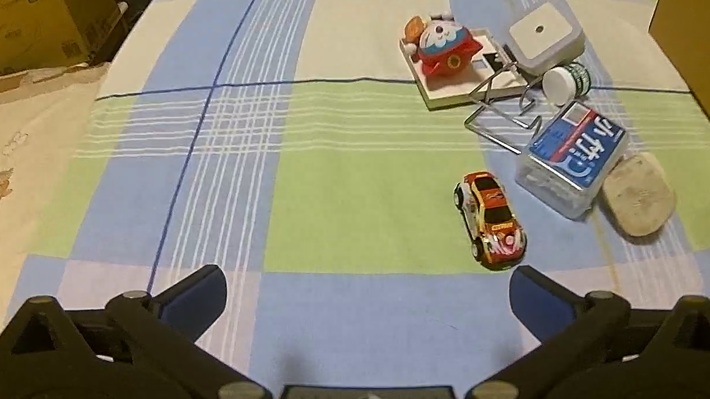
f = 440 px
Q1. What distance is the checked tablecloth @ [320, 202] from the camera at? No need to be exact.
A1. 0.28 meters.

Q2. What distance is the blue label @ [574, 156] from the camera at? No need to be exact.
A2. 0.26 meters.

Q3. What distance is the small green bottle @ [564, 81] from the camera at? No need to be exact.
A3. 0.32 meters.

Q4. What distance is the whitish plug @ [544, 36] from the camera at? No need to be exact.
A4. 0.33 meters.

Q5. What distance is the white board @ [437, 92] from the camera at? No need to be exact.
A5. 0.34 meters.

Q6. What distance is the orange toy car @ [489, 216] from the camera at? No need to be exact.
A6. 0.25 meters.

